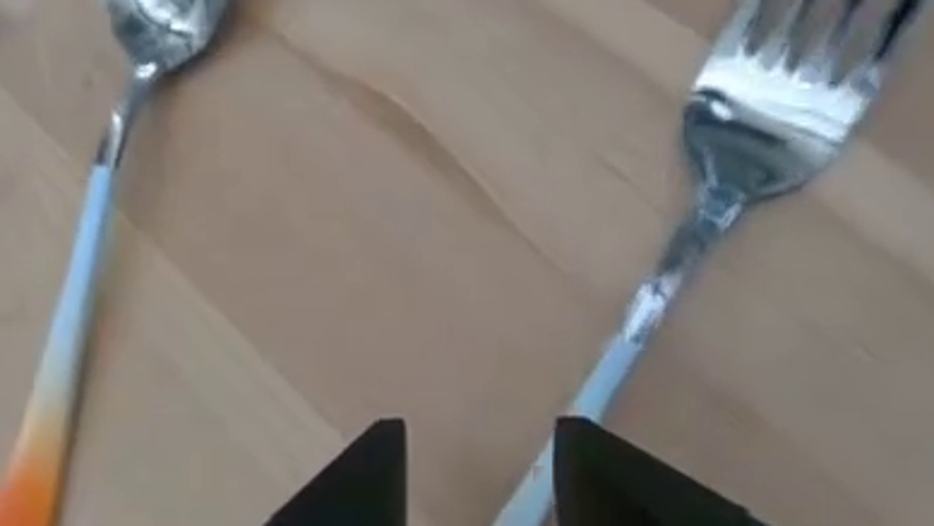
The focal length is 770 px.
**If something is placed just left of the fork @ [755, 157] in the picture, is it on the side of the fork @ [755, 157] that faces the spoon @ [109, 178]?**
yes

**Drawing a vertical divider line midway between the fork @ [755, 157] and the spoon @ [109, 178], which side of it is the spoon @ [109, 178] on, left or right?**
left

